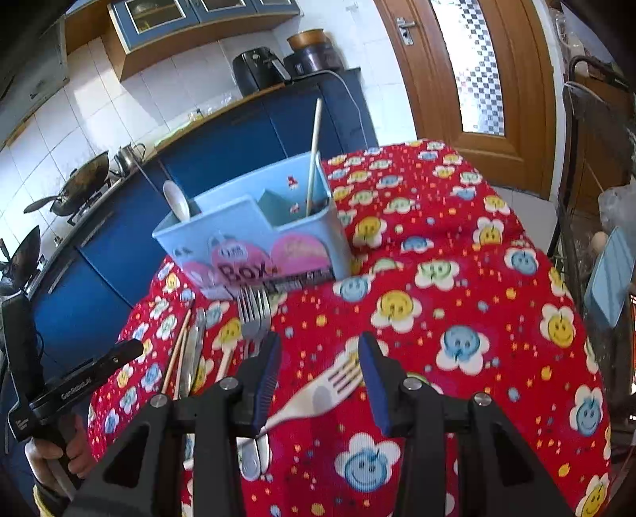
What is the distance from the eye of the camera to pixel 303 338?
200 millimetres

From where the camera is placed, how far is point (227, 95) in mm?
1073

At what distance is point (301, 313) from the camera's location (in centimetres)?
21.8

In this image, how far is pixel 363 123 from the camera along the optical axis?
127.9cm

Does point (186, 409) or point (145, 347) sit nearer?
point (186, 409)

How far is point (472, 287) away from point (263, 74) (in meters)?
1.30

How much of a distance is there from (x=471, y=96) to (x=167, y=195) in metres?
1.43

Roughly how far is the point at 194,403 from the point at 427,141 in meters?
0.52

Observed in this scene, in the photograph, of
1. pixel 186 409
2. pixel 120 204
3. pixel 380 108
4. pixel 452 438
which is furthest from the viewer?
pixel 380 108

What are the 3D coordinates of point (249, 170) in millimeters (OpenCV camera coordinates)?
(-270, -414, 858)

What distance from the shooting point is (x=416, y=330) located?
0.17 metres

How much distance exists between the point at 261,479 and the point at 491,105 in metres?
1.55

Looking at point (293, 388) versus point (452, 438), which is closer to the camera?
point (452, 438)

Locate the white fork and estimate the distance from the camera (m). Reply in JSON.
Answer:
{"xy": [318, 391], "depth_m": 0.162}

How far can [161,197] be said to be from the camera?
2.088 feet

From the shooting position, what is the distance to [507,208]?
0.706 feet

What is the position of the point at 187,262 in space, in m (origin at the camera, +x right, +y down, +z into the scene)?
(-0.144, -0.015, 0.238)

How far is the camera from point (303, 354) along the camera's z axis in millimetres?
188
